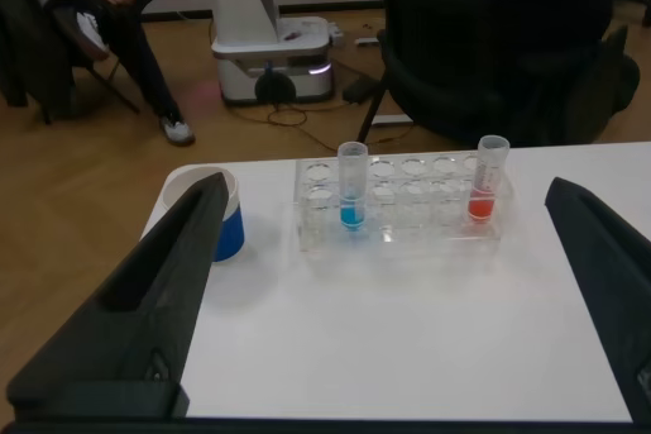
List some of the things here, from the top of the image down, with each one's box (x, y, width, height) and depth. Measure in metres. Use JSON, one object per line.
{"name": "clear plastic test tube", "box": [468, 135, 41, 88], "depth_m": 0.408}
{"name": "clear plastic test tube", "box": [338, 142, 30, 88], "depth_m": 0.405}
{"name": "blue and white cup", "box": [161, 166, 84, 96], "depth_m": 0.444}

